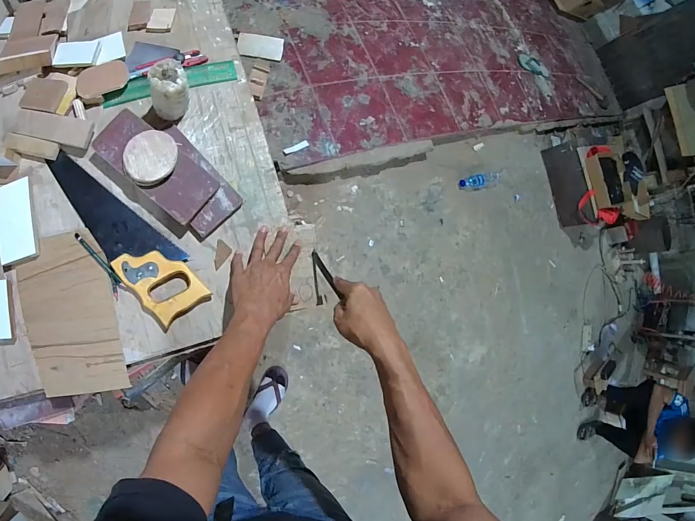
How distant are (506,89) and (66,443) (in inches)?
103.39

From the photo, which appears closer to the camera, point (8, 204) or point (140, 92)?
point (8, 204)

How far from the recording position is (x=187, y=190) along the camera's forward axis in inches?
20.97

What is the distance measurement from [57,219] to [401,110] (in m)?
1.313

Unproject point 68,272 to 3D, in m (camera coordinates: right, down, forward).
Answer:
(-0.451, 0.016, 0.474)

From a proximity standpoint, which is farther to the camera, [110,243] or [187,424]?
[110,243]

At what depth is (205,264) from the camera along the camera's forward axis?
22.39 inches

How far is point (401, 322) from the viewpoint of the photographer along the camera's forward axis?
1.512 m

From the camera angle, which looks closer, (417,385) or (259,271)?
(417,385)

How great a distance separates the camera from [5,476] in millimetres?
772

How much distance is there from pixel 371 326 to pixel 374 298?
0.160 ft

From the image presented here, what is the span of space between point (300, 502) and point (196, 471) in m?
0.429

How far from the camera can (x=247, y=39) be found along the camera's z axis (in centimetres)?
124.2

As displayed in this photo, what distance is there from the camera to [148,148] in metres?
0.497

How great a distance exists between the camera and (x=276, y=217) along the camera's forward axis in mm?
618

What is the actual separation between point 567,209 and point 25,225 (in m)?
2.320

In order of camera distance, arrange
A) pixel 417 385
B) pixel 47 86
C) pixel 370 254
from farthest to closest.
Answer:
pixel 370 254 → pixel 47 86 → pixel 417 385

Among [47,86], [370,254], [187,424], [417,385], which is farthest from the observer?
[370,254]

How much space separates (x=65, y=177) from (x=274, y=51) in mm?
1062

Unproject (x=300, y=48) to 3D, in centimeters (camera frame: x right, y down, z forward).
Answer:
(-15.8, -85.7, 129.9)

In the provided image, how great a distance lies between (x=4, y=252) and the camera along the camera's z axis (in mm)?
413

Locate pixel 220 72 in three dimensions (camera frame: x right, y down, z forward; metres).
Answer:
(-0.225, -0.359, 0.597)

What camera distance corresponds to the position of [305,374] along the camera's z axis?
4.385ft
